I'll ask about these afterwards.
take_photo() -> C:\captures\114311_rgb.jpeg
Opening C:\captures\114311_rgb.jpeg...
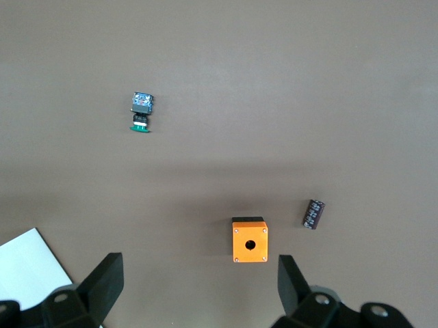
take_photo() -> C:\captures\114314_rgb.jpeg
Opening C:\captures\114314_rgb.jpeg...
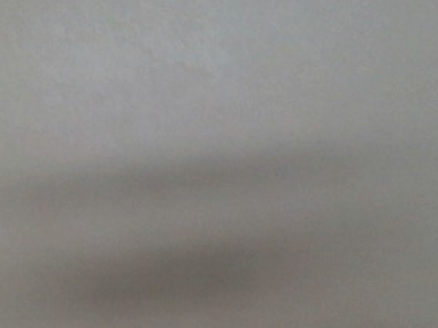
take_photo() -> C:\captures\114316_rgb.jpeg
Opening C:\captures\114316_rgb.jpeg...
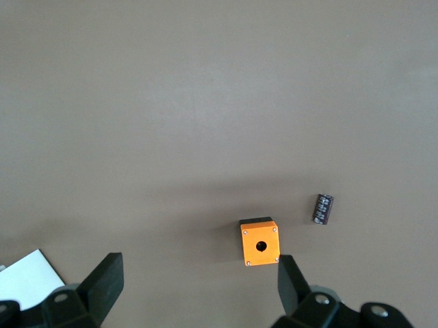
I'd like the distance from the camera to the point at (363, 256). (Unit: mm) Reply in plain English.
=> The distance from the camera to the point at (363, 256) comes out to 597 millimetres.
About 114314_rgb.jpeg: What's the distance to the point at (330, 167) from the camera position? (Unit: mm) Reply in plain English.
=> Seen from the camera, the point at (330, 167) lies at a depth of 506 millimetres.
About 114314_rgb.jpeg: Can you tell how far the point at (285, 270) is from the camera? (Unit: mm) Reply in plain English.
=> The picture puts the point at (285, 270) at a depth of 512 millimetres.
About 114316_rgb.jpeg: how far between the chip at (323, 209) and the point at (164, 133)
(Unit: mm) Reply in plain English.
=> The direct distance between the chip at (323, 209) and the point at (164, 133) works out to 371 millimetres.
